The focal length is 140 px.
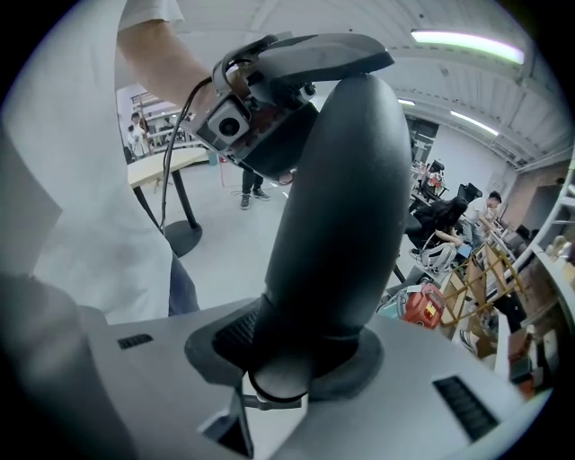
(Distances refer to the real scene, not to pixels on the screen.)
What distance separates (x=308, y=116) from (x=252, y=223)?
1342 millimetres

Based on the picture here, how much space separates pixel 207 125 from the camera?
0.093m

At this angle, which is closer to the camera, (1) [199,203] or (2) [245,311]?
(2) [245,311]

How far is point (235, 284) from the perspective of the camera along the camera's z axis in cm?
88.9

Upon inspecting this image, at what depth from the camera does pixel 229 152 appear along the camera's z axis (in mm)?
129

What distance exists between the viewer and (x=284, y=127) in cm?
11.2

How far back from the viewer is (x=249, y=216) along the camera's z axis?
148.0 cm

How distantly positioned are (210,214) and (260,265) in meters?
0.905

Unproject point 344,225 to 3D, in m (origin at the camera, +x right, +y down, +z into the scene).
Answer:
(0.024, -0.003, 0.055)

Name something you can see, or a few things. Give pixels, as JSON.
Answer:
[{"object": "vacuum cleaner", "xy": [421, 306]}]

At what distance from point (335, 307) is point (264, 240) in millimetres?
1198

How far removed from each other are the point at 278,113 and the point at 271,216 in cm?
142.3

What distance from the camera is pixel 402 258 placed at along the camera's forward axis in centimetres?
122.8

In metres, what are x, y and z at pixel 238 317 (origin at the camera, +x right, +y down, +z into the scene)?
(-0.029, 0.051, 0.072)

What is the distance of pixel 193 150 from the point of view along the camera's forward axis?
0.874 metres

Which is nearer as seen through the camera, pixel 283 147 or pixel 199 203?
pixel 283 147

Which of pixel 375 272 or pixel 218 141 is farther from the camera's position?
pixel 218 141

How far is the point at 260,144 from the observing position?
0.120 metres
